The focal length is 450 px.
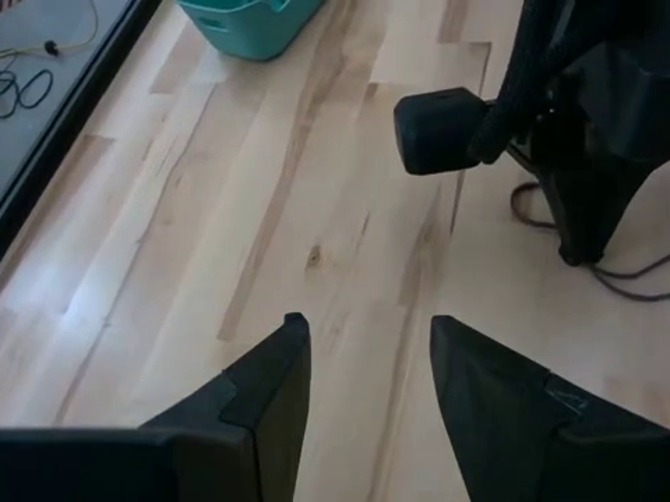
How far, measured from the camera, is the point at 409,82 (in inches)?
13.63

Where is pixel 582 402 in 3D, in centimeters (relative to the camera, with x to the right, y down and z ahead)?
(3.6, 2.2, 6.5)

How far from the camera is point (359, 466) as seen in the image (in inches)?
9.25

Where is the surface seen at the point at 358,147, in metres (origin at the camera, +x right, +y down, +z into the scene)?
(0.017, -0.076, 0.331)

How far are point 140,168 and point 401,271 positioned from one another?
245 millimetres

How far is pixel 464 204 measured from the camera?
0.944ft

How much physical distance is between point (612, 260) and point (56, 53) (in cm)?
261.8

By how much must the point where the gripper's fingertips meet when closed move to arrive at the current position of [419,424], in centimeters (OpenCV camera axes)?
(3.5, 7.1, 12.7)

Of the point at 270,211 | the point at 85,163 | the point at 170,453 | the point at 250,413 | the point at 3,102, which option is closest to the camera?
the point at 170,453

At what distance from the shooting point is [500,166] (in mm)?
293

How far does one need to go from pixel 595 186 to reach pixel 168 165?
310 mm

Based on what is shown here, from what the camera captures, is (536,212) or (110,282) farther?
(110,282)

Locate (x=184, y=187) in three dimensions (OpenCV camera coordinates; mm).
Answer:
(-119, -50, 358)

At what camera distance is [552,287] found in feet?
0.822

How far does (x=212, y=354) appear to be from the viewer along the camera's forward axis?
28.6cm

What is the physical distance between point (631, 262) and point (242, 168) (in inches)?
10.48

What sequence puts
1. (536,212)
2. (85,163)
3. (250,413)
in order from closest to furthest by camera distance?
(250,413), (536,212), (85,163)

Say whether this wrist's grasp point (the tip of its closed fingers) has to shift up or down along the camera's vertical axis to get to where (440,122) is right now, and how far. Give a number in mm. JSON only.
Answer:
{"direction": "up", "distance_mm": 82}

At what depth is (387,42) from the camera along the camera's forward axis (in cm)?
37.2

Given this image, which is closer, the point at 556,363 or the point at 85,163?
the point at 556,363

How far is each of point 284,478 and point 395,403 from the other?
7.02 inches

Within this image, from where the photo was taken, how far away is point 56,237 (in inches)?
14.60

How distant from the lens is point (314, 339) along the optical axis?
0.273 meters

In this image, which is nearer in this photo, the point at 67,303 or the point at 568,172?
the point at 568,172

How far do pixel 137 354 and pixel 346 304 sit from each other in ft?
0.480

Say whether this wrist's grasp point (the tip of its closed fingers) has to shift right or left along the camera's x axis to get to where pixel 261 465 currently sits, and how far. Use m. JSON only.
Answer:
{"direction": "left", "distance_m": 0.019}

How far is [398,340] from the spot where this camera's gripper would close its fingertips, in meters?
0.156
